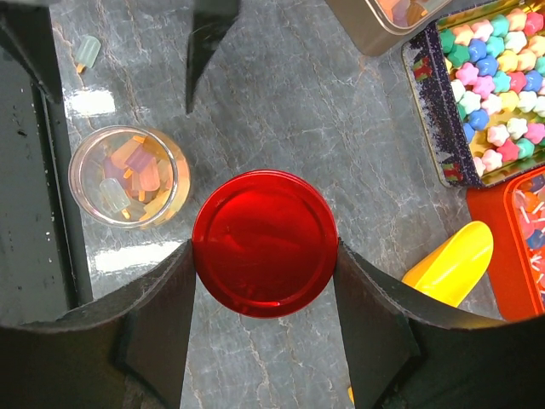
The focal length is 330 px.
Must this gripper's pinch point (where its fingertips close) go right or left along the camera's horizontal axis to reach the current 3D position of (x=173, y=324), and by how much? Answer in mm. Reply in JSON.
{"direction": "left", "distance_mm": 30}

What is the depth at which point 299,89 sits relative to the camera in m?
0.341

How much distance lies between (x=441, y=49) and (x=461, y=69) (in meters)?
0.064

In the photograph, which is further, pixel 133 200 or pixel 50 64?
pixel 133 200

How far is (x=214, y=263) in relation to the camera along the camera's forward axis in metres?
0.147

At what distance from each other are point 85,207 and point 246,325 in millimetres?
210

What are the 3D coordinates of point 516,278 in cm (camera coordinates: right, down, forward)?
(26.2, 7.8, 35.1)

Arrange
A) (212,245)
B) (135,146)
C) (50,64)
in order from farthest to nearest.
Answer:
1. (135,146)
2. (50,64)
3. (212,245)

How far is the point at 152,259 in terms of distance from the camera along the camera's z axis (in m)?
0.326

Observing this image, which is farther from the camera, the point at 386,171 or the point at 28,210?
the point at 386,171

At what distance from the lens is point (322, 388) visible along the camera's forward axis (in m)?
0.364

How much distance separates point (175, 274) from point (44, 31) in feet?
0.642

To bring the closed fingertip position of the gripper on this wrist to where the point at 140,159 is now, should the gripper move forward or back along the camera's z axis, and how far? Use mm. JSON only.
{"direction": "forward", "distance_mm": 113}

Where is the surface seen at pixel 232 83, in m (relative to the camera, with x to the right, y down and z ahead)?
(-0.038, -0.121, 0.330)

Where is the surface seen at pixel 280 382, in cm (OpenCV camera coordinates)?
(1.0, 19.0, 35.5)

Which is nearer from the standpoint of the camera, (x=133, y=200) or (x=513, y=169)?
(x=133, y=200)

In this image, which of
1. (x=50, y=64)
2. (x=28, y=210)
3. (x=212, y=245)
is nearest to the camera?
(x=212, y=245)

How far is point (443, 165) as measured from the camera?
0.358m

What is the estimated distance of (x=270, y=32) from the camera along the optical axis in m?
0.333

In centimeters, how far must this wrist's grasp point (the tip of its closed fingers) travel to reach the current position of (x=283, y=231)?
1.3

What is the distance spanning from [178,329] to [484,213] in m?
0.366

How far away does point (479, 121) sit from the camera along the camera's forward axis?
1.181ft

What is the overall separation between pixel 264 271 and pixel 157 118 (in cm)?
23.2

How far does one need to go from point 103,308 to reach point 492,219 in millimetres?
390

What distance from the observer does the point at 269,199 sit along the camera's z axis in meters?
0.144

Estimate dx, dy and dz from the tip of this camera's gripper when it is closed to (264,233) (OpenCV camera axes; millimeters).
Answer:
(-1, -9, -4)

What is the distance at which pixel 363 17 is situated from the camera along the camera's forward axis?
0.315 metres
